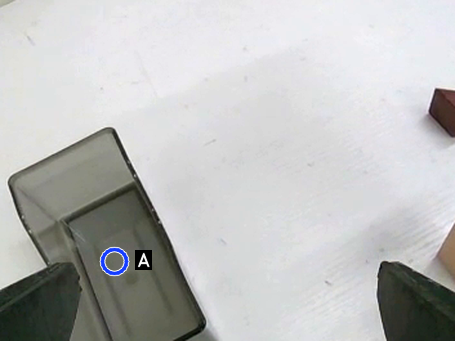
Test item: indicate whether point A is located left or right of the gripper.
Left.

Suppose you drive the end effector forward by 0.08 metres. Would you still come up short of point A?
Yep.

